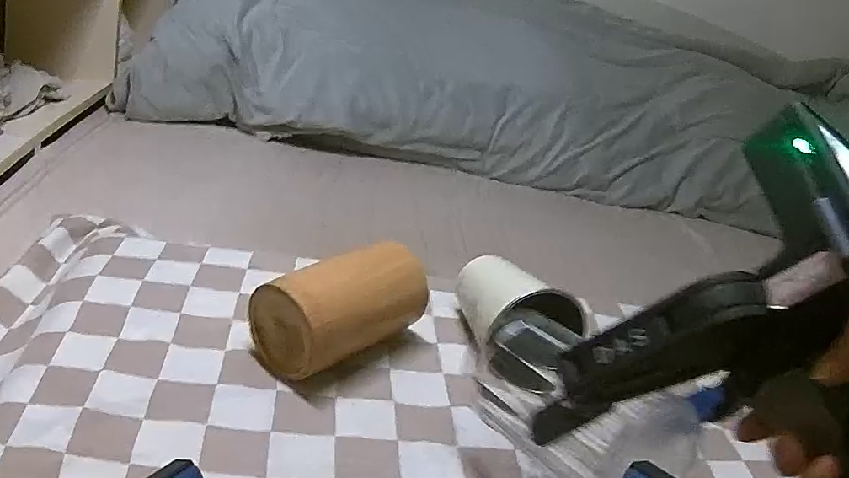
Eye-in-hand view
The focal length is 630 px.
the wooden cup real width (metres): 0.07
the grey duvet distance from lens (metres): 1.09
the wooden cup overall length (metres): 0.14
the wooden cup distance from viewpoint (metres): 0.41
